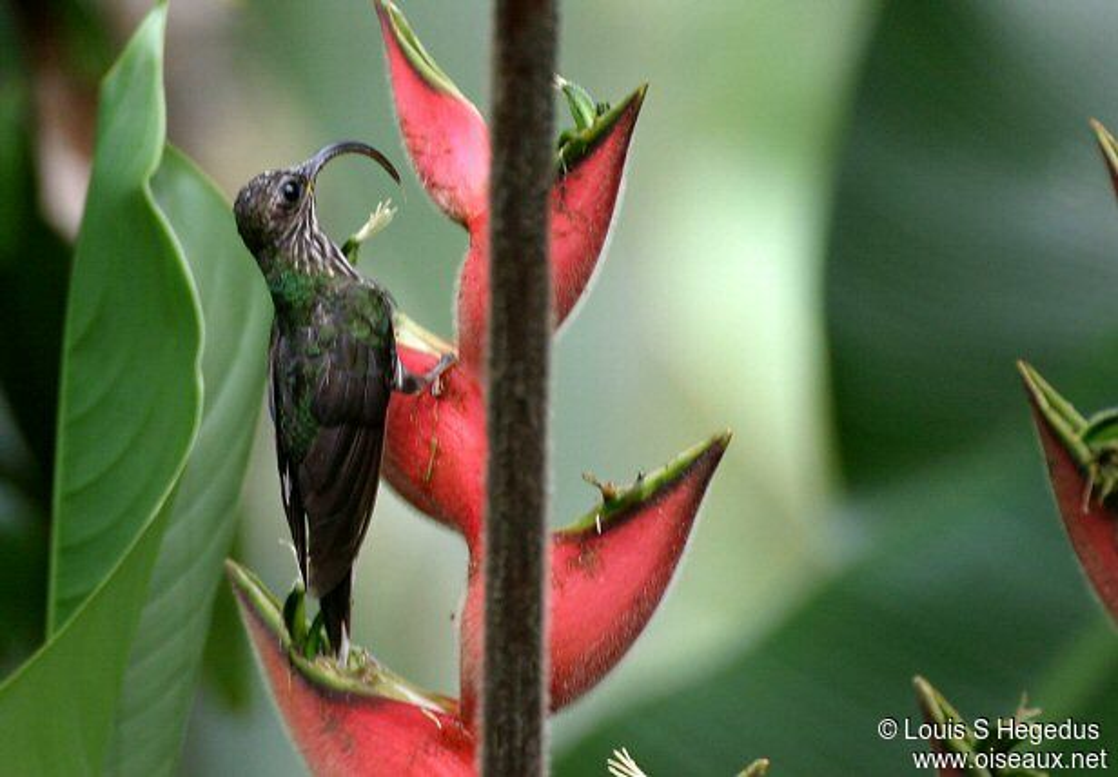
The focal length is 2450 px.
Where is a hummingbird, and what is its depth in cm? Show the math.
Pixel: (323, 378)
Edge pixels: (305, 164), (345, 661)
Size in the image = √((345 - 305)² + (661 - 164)²) = 499 px
True size ≈ 11.5 cm
Distance = focal length · true size / size in the image = 2450 · 11.5 / 499 = 56.5 cm
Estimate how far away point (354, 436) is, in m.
0.546
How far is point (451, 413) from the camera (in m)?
0.529
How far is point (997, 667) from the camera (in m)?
0.761
